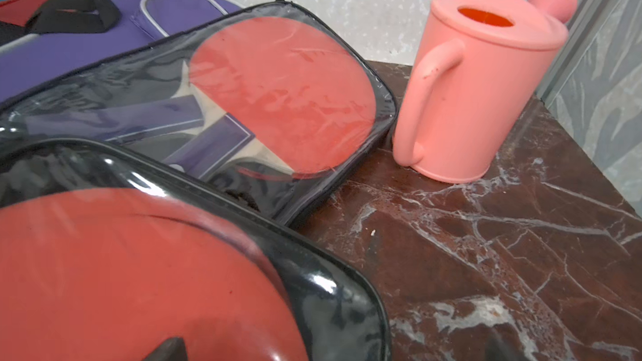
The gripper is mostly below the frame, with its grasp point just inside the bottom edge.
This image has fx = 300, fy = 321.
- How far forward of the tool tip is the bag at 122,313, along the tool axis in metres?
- 0.009 m
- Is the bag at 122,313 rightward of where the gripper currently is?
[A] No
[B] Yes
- [A] No
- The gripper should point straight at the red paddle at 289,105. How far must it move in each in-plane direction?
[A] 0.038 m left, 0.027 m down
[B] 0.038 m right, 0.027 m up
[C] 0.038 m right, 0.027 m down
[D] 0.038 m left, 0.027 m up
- [D] 0.038 m left, 0.027 m up
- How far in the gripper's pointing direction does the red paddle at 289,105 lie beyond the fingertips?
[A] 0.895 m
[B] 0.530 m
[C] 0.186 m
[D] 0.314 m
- [C] 0.186 m
